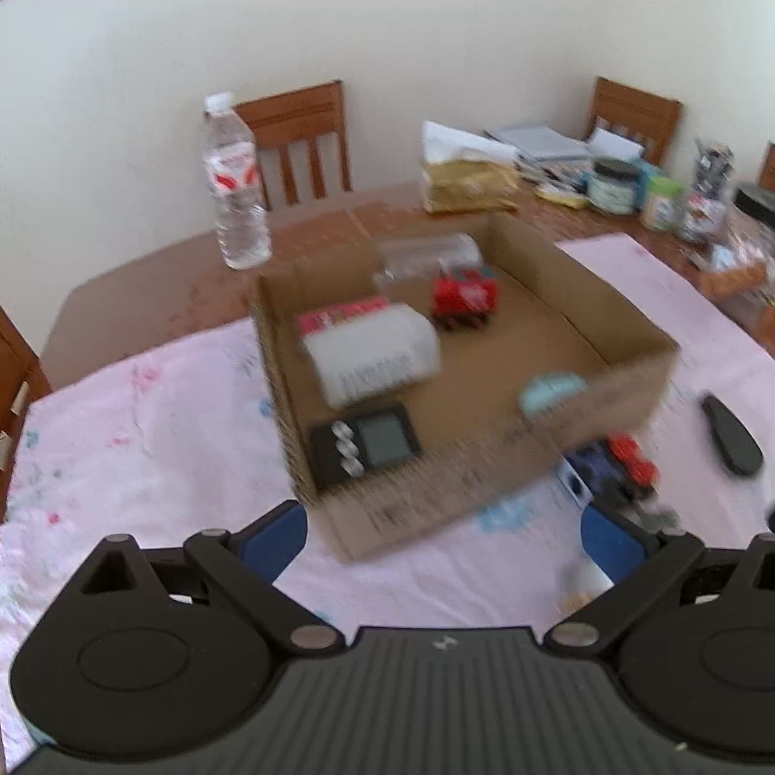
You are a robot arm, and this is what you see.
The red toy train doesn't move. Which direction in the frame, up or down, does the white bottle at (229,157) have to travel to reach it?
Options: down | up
down
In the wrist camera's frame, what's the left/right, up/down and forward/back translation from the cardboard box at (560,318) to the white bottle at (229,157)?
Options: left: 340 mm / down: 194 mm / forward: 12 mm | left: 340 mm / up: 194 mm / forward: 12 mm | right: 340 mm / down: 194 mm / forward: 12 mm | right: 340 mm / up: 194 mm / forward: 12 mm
left: 340 mm / up: 194 mm / forward: 12 mm
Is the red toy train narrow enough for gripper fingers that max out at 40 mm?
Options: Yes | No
No
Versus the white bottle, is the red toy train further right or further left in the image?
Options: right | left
right
